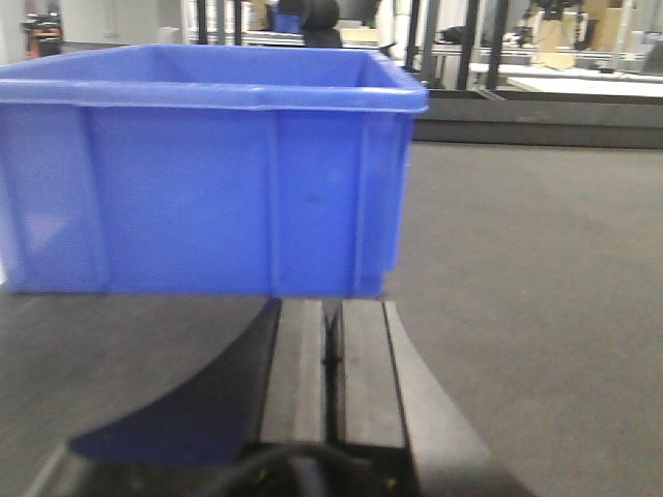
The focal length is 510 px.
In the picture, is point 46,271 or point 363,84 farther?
point 363,84

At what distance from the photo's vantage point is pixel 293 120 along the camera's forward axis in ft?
1.186

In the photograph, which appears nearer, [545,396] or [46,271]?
[545,396]

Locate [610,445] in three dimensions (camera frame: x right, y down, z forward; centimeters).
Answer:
(16.3, 12.3, 28.7)

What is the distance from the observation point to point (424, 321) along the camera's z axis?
0.399m

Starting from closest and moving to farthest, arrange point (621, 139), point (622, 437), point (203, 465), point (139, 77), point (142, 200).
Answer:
1. point (203, 465)
2. point (622, 437)
3. point (142, 200)
4. point (139, 77)
5. point (621, 139)

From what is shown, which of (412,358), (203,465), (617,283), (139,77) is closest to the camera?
(203,465)

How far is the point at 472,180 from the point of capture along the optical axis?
0.765 m

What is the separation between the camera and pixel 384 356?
0.098 metres

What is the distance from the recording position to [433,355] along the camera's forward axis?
1.174 feet

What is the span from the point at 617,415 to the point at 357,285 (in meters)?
0.195

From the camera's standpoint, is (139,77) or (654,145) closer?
(139,77)

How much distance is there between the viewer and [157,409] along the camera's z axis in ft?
0.241

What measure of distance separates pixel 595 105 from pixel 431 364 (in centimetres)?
82.5

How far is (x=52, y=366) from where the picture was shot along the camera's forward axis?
1.082 ft

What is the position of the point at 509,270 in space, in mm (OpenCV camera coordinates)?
(182, 43, 492)

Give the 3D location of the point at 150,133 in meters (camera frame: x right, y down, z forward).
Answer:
(-0.119, -0.066, 0.362)

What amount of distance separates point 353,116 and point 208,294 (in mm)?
187

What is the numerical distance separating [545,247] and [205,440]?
54.7cm

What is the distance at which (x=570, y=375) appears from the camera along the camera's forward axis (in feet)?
1.135

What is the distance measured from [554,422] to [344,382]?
26.5 cm

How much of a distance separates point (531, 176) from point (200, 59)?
53.7 cm

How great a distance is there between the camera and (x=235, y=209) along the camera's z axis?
390 millimetres
